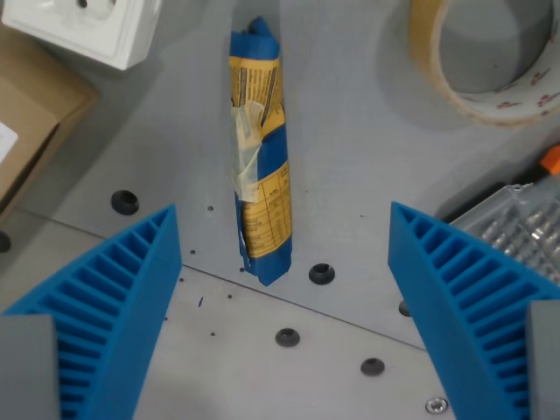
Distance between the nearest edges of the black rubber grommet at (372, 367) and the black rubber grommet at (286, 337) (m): 0.052
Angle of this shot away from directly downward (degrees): 25
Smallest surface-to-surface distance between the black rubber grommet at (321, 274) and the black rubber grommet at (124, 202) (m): 0.123
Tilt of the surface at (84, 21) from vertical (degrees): 46
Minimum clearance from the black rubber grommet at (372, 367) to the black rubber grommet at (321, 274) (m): 0.075
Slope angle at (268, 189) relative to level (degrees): 46
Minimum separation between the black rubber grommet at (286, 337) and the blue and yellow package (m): 0.067
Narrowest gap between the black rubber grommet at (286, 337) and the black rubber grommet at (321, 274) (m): 0.043
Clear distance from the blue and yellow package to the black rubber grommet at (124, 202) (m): 0.071
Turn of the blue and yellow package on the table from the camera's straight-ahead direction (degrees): 3
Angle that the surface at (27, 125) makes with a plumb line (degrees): 90
